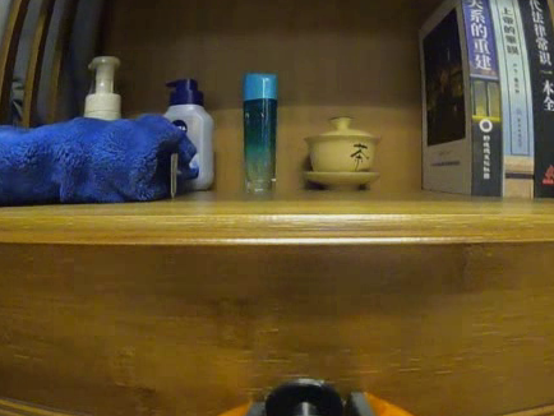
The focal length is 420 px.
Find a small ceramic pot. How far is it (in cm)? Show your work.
Position in the image: (341, 148)
Edges: (308, 144), (375, 144)
Size in the image = 375 − 308 = 67 px
Physical size ≈ 7.2 cm
Distance = focal length × physical size ÷ size in the image = 420 × 7.2 ÷ 67 = 45.1 cm
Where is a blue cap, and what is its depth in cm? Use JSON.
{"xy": [262, 81], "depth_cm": 41.8}
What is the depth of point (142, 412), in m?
0.15
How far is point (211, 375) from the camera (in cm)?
14.8
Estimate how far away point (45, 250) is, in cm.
13.8
